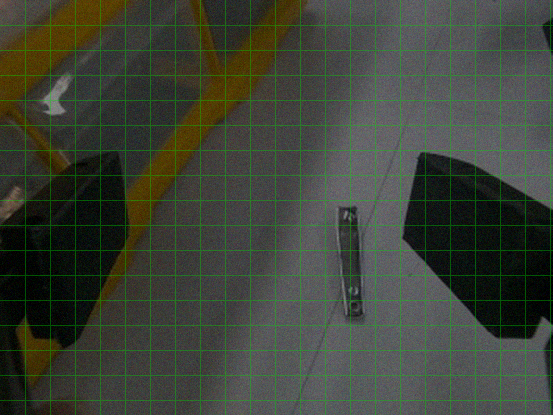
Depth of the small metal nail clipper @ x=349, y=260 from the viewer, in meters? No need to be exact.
0.19 m
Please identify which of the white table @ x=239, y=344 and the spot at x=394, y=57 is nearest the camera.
the white table @ x=239, y=344
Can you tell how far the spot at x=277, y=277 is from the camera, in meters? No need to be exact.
0.20 m
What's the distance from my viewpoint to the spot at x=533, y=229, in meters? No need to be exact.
0.07 m
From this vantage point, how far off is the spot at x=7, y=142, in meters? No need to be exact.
0.13 m
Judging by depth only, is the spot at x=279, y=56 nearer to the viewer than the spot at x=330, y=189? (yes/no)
no
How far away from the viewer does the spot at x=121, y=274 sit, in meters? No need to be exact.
0.20 m
